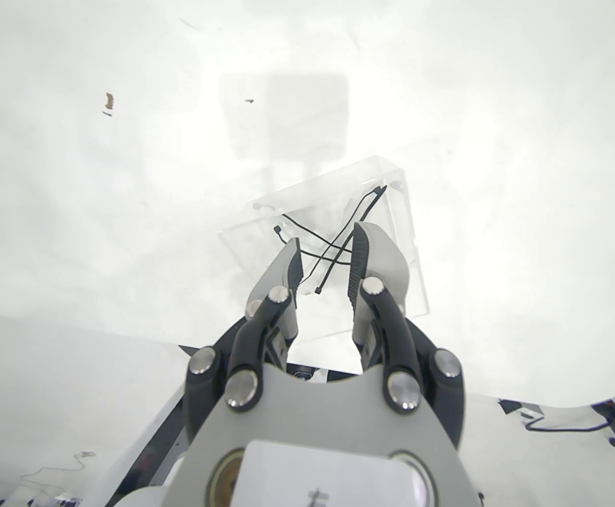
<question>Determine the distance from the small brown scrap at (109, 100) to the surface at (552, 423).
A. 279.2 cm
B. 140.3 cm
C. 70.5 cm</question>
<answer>A</answer>
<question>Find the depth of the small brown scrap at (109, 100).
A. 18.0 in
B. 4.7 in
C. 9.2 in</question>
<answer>B</answer>
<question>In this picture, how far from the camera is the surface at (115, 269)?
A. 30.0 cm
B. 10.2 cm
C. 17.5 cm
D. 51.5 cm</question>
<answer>C</answer>
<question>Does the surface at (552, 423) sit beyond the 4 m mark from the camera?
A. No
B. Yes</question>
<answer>A</answer>
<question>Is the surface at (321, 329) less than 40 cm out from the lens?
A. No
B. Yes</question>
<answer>B</answer>
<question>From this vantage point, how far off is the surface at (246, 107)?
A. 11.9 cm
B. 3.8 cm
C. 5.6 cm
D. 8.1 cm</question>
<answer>A</answer>
